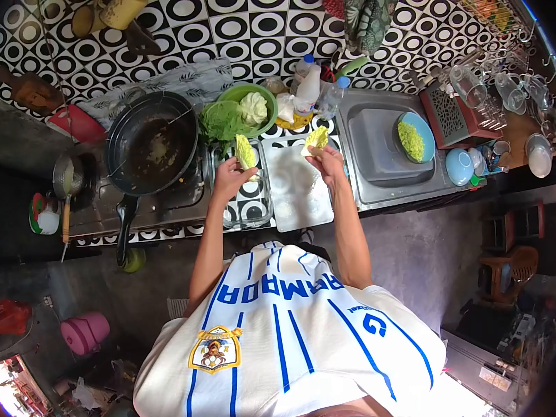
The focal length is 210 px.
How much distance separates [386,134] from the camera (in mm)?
736

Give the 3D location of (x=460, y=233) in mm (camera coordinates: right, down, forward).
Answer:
(2282, 327, 1919)

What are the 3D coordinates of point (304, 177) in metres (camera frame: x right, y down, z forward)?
(0.094, -0.106, 0.738)

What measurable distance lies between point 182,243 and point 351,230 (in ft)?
4.537

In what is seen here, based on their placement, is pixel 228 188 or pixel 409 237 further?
pixel 409 237

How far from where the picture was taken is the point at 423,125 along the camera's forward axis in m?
0.681

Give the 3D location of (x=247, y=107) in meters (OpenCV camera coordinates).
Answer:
(-0.100, -0.349, 0.673)

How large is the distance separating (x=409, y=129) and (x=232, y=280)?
0.808m

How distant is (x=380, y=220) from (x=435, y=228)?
0.734 metres

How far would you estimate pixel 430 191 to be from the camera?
78.2 cm

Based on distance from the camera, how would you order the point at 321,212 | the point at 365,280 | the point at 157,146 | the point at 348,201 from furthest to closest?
the point at 321,212
the point at 157,146
the point at 348,201
the point at 365,280

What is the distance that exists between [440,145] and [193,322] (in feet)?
3.726

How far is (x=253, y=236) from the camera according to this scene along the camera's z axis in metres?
1.472

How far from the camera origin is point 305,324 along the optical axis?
24.9cm

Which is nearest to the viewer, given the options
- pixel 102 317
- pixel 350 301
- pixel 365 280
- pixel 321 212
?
pixel 350 301

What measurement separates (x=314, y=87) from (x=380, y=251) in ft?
4.889

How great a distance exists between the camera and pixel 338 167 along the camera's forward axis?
0.517 metres

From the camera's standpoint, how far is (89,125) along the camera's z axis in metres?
0.603

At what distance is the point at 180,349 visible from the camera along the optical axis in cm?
20.3

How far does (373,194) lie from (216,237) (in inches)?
23.82

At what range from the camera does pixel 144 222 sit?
0.672 metres

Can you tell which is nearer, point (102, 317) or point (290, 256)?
point (290, 256)

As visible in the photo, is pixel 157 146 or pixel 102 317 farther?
pixel 102 317
